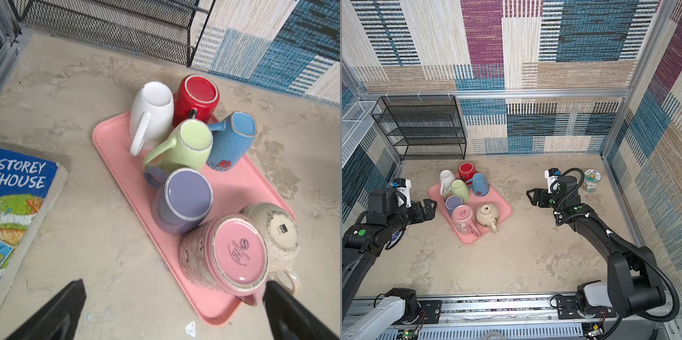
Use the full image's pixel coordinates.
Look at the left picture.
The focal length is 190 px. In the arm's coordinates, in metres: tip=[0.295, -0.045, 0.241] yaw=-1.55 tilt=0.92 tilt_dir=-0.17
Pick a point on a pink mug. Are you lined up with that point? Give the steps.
Pink mug: pixel (240, 254)
Spot straight below the gripper: (136, 263)
Error right in the image ≈ 0.111 m
Error up in the image ≈ 0.010 m
Image right, in the arm's axes = (cos(yaw), sin(yaw)) = (cos(-1.55), sin(-1.55)) = (0.021, -1.000)
Image up, in the arm's axes = (-sin(yaw), cos(yaw)) = (1.000, 0.021)
Move = error right × image right + error up × image up = 0.111 × (0.021, -1.000) + 0.010 × (1.000, 0.021) = (0.012, -0.111) m
Target = tip + move = (0.295, -0.045) + (0.012, -0.111) = (0.307, -0.156) m
Distance to move = √(0.012² + (-0.111)²) = 0.112 m
Lined up (within 0.02 m)? 0.112 ≥ 0.02, so no
